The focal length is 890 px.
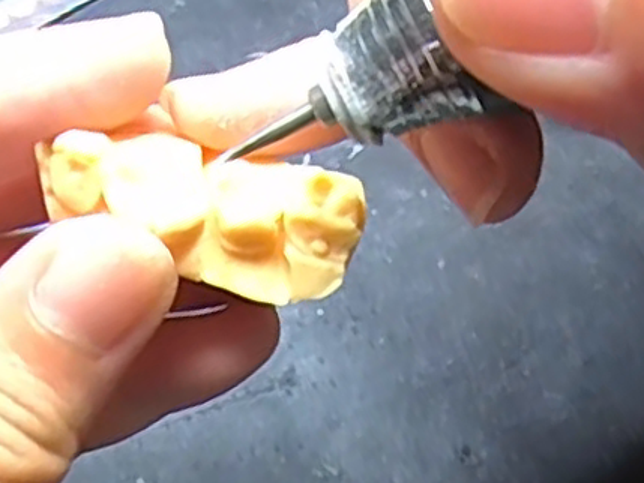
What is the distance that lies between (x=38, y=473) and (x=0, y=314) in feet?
0.06

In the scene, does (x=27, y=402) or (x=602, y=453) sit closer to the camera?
(x=27, y=402)

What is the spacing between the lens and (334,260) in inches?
4.08

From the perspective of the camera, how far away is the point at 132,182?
99mm

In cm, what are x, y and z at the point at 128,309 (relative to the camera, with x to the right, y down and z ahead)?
(-2.2, 0.8, 10.0)

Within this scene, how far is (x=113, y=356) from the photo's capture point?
10.3cm

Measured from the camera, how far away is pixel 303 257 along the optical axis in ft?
0.34

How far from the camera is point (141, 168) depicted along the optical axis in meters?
0.10

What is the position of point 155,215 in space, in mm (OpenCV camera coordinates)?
(-19, -3, 100)

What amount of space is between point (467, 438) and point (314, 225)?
110mm

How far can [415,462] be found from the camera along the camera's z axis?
7.66 inches

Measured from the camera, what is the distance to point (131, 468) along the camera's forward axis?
19.7 centimetres

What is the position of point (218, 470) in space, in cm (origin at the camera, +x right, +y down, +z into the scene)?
(-2.3, 5.0, 19.6)

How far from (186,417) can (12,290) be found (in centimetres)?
10.9

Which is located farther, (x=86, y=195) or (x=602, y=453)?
(x=602, y=453)

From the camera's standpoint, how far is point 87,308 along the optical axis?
0.321ft

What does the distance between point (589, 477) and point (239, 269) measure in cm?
11.7

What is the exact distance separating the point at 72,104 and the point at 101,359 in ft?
0.09

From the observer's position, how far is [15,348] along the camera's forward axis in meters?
0.10

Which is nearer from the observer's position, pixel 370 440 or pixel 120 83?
pixel 120 83
